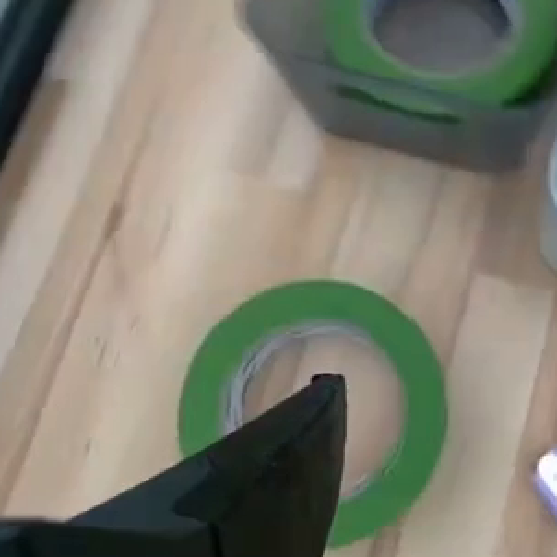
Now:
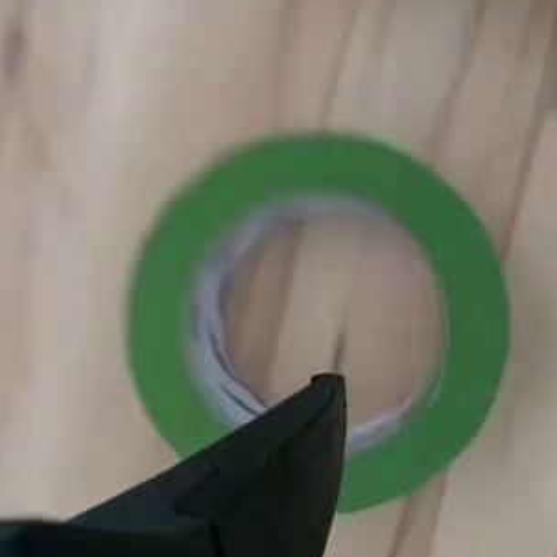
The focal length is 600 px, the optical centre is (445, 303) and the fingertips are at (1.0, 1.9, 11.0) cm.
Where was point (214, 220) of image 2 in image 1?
[247, 336]
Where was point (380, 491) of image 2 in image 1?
[355, 530]
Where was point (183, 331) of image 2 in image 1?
[220, 413]
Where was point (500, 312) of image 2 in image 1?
[442, 405]
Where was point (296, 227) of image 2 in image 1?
[301, 343]
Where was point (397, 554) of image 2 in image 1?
out of view
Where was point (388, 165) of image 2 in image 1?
[368, 302]
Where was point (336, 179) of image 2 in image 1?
[334, 312]
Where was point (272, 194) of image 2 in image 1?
[287, 320]
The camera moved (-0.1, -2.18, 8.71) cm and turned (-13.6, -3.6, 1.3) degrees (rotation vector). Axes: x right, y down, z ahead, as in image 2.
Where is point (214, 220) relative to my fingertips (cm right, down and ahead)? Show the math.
In image 1: (247, 336)
Lens distortion: small
Without the rotation = (247, 336) rotated by (13.6, 3.6, -1.3) degrees = (285, 197)
Disparity in x = 285 - 214 = 71 px
Pixels from centre = 285 - 445 = -160 px
Depth = (focal length × move right - pixels from centre × move ahead) / disparity = (600 × (-0.1) - (-160) × 8.71) / 71 = (-60 - (-1393.6)) / 71 = 1333.6 / 71 = 18.8 cm
Right of the camera = (x - centre x) × depth / focal length = (214 - 445) × 18.8 / 600 = -7.2 cm
Down from the camera = (y - centre y) × depth / focal length = (220 - 303) × 18.8 / 600 = -2.6 cm
Offset = (right, down, depth) - fingertips = (-7.2, -2.6, 18.8) - (1.0, 1.9, 11.0) = (-8.2, -4.5, 7.8) cm
Would the fingertips close on that exact spot? no
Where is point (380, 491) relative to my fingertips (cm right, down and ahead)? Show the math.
In image 1: (355, 530)
Lens distortion: small
Without the rotation = (355, 530) rotated by (13.6, 3.6, -1.3) degrees = (401, 378)
Disparity in y = 378 - 491 = -113 px
Pixels from centre = 378 - 303 = 75 px
Depth = (focal length × move down - pixels from centre × move ahead) / disparity = (600 × (-2.18) - 75 × 8.71) / (-113) = (-1308 - 653.25) / (-113) = -1961.25 / (-113) = 17.4 cm
Right of the camera = (x - centre x) × depth / focal length = (380 - 445) × 17.4 / 600 = -1.9 cm
Down from the camera = (y - centre y) × depth / focal length = (491 - 303) × 17.4 / 600 = 5.5 cm
Offset = (right, down, depth) - fingertips = (-1.9, 5.5, 17.4) - (1.0, 1.9, 11.0) = (-2.9, 3.6, 6.4) cm
Would the fingertips close on that exact spot? no
